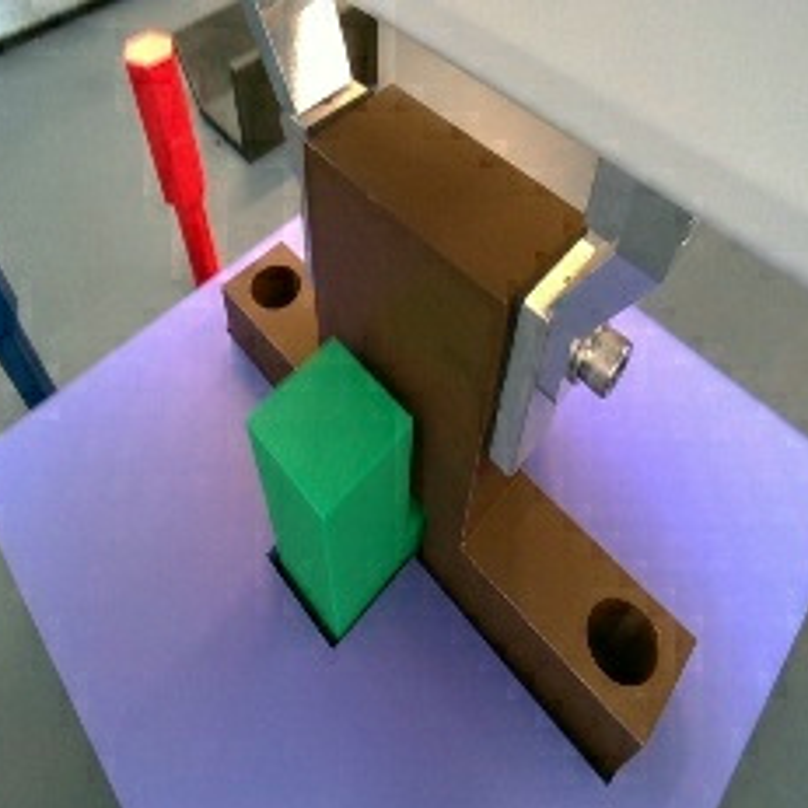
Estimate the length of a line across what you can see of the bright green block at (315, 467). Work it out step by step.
Physical size ~ 6.1 cm
Edge pixels: (261, 409), (404, 562)
Size in the image = sqrt((404 - 261)**2 + (562 - 409)**2) = 209 px
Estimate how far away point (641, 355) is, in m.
0.219
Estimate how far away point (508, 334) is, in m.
0.114
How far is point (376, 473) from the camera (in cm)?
13.2
